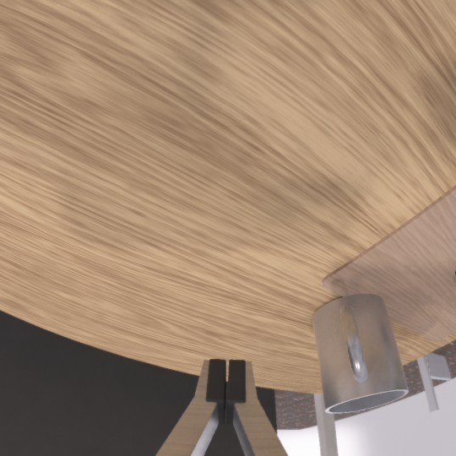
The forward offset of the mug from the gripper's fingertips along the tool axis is 5.7 cm.
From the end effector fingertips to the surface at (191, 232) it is 9.2 cm.
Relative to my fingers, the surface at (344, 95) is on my right.
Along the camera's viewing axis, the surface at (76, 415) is 38.2 cm out.
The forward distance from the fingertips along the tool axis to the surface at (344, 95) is 6.2 cm.
